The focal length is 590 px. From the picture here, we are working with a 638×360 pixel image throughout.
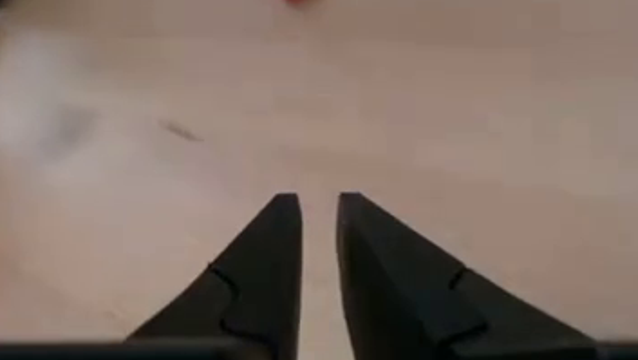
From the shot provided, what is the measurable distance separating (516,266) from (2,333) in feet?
0.82

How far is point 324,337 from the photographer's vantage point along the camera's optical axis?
201mm

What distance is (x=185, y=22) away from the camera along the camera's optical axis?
0.983 feet

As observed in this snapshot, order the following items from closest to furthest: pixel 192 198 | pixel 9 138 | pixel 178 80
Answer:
pixel 192 198 < pixel 178 80 < pixel 9 138

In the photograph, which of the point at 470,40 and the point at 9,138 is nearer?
the point at 470,40

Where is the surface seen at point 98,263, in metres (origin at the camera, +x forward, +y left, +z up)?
(0.272, 0.104, -0.039)

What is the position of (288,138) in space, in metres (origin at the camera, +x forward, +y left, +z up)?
(0.237, 0.013, 0.017)

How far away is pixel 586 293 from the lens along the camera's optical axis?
16.6 centimetres

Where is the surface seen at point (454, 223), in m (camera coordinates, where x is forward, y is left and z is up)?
(0.190, -0.042, -0.013)

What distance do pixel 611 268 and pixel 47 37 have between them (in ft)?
1.17

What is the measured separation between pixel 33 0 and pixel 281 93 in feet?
0.89

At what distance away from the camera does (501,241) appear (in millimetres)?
181

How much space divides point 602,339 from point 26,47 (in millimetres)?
382

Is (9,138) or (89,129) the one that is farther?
(9,138)

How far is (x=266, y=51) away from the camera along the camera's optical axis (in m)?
0.26

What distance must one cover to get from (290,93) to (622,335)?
5.67 inches

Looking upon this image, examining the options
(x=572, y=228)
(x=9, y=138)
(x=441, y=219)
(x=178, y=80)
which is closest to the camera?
(x=572, y=228)

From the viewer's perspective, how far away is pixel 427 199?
198 millimetres

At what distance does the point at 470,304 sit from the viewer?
69 mm

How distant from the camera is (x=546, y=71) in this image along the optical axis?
191 mm

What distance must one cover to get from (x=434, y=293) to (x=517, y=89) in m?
0.14

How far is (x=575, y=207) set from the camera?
0.17m

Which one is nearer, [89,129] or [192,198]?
[192,198]
